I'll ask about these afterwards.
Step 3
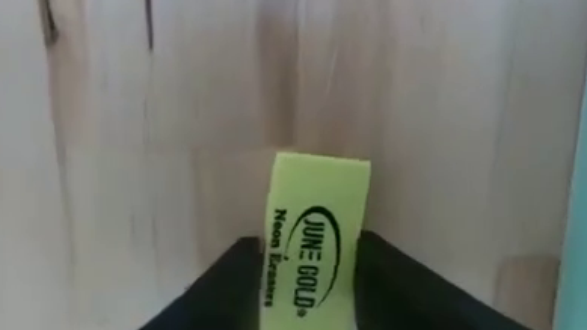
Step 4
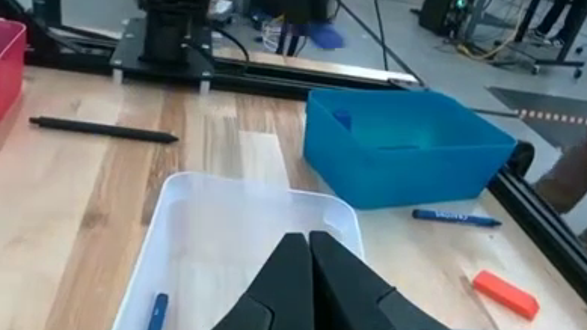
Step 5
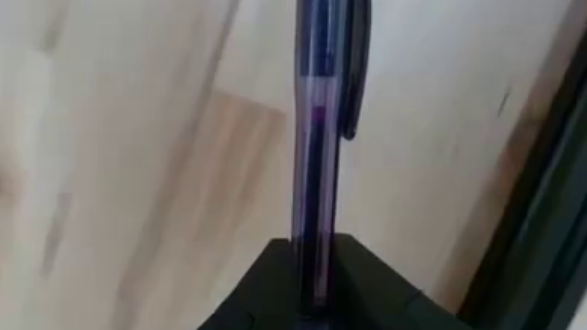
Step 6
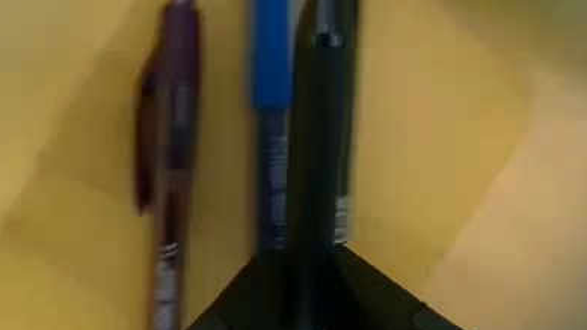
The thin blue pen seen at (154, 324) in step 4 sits 28.5 cm from the camera.
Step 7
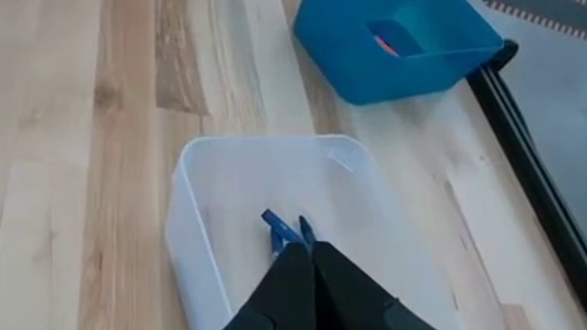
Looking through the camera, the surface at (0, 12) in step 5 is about 12.5 cm away.
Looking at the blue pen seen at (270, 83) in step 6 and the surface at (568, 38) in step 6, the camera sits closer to the blue pen seen at (270, 83) in step 6.
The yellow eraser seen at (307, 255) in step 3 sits 10.1 cm from the camera.
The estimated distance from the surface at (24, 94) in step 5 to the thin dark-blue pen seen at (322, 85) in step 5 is 8.8 cm.
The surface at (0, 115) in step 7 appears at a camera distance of 28.4 cm.
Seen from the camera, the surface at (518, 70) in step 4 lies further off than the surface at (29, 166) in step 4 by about 398.8 cm.
